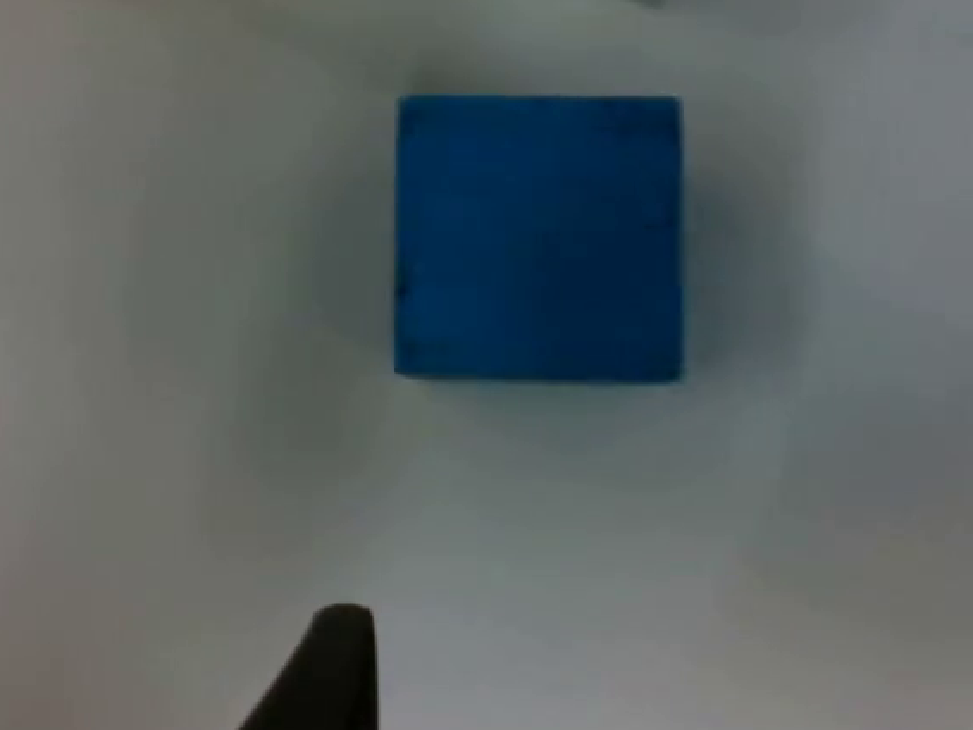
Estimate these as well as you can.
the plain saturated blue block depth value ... 18.0 cm
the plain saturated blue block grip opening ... 4.8 cm
